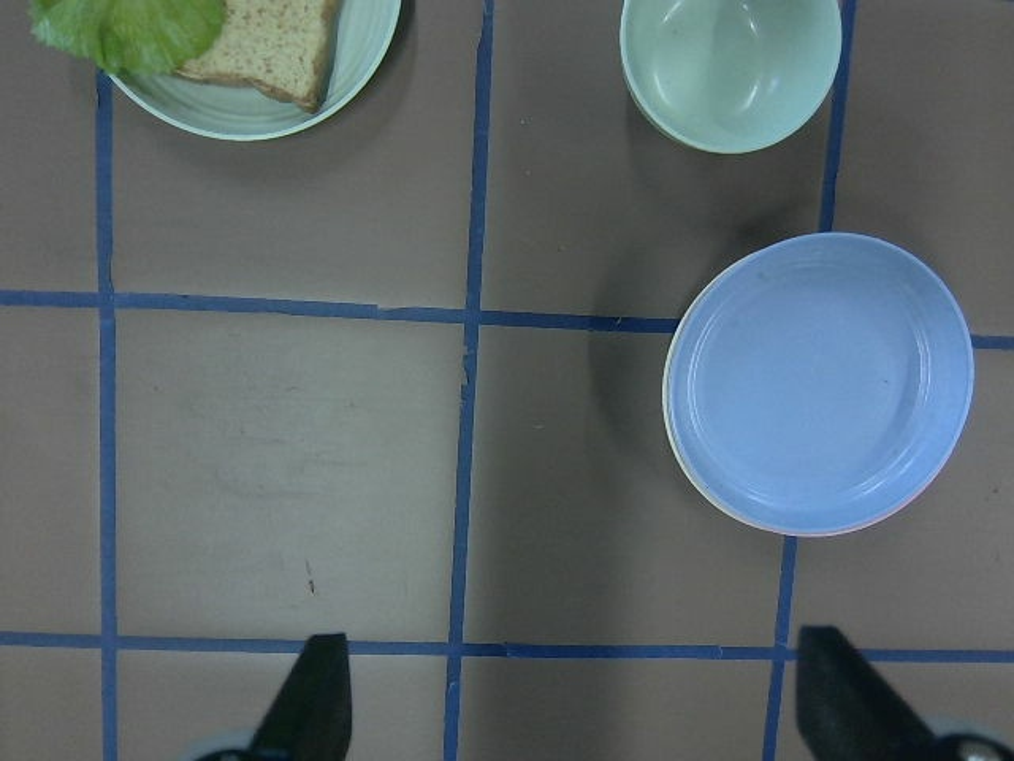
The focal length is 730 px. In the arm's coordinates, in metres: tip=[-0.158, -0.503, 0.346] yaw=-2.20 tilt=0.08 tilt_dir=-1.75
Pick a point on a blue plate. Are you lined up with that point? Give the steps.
Blue plate: pixel (818, 381)
Where the gripper would land: (495, 426)
Offset right in the image: about 0.228 m
Offset up in the image: about 0.027 m
Image right, in the arm's axes = (cos(yaw), sin(yaw)) = (cos(-2.20), sin(-2.20)) = (-0.589, -0.808)
Image up, in the arm's axes = (-sin(yaw), cos(yaw)) = (0.808, -0.589)
Move = offset right * image right + offset up * image up = 0.228 * (-0.589, -0.808) + 0.027 * (0.808, -0.589) = (-0.112, -0.200) m
Target = tip + move = (-0.158, -0.503) + (-0.112, -0.200) = (-0.270, -0.703) m
Distance to move = sqrt((-0.112)^2 + (-0.200)^2) = 0.229 m
Lined up (within 0.02 m)? 0.229 >= 0.02, so no
